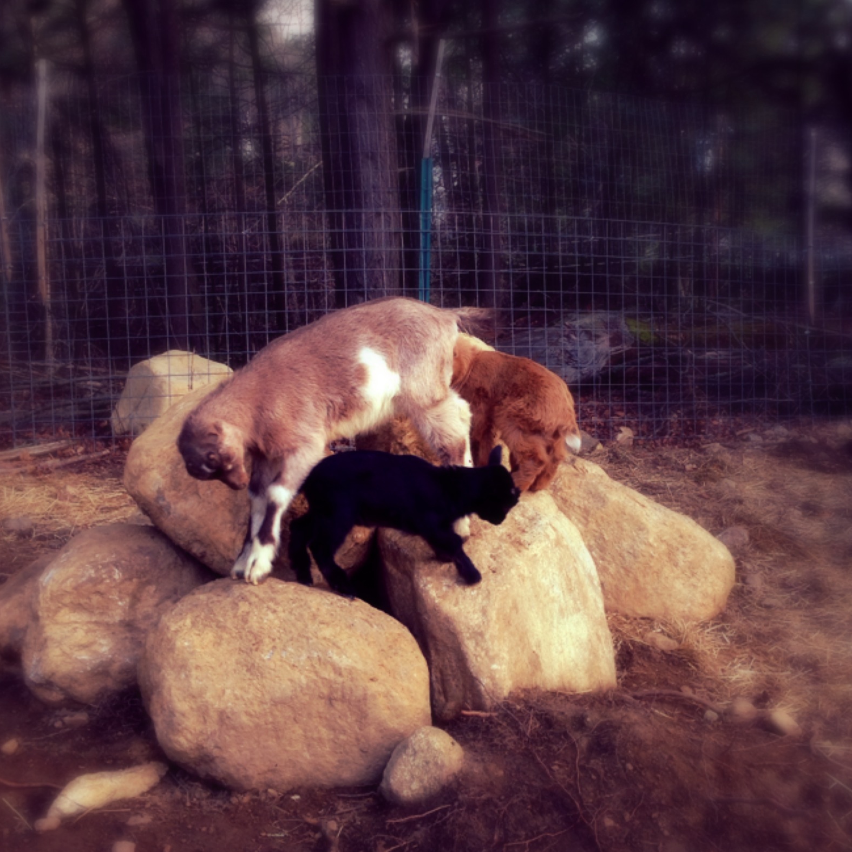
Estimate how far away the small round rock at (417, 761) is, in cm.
268.6
